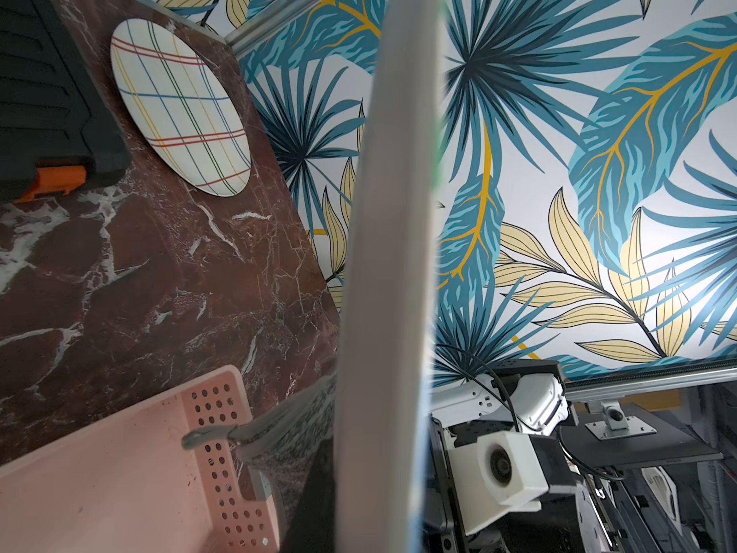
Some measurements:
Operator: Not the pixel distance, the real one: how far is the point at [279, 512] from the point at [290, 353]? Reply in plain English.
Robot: I'd say 54.5 centimeters.
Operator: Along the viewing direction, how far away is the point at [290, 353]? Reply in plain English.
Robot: That's 58.6 centimeters.
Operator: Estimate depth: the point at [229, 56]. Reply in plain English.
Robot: The point at [229, 56] sits about 65.5 centimeters away.
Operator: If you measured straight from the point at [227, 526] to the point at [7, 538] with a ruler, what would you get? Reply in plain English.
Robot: I'd say 19.5 centimeters.
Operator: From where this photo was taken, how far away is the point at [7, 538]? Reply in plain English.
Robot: It's about 20.1 centimeters away.
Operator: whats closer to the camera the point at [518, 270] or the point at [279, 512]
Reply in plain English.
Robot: The point at [279, 512] is closer to the camera.
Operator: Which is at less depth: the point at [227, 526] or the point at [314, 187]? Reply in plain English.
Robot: I'd say the point at [227, 526].
